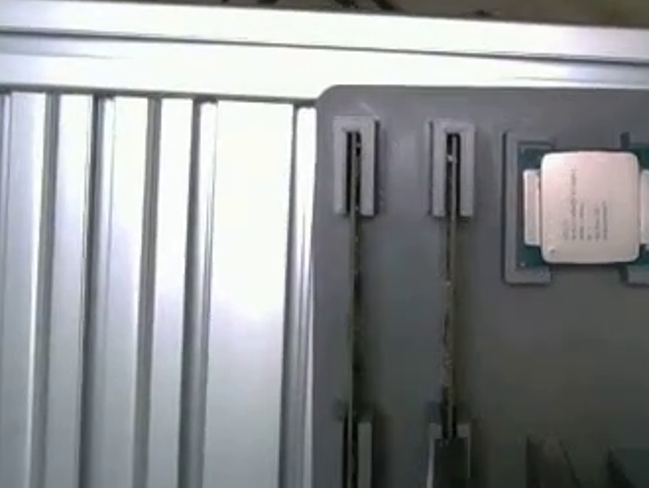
### Would you say point column 189, row 475 lies more than 500 millimetres from where the camera is? (yes/no)
no

### Now find how far the grey parts holder at column 592, row 380 is from point column 628, row 44. Tell me briefly.
~136 millimetres

### Please estimate how far the ram at column 451, row 282 lies from point column 329, row 260. Tell me briefly.
I get 48 millimetres.

### If I'm looking through this camera, how far away is the grey parts holder at column 592, row 380? Tell me briefly.
About 300 millimetres from the camera.

### How far is point column 8, row 372 from point column 372, row 280? Tell me briefly.
About 147 millimetres, straight-line.

### How far from the camera would you say point column 372, row 280 is? Tell me briefly.
Approximately 304 millimetres.

### Could you estimate how far point column 128, row 101 is from the camera? Tell me briefly.
316 millimetres or so.

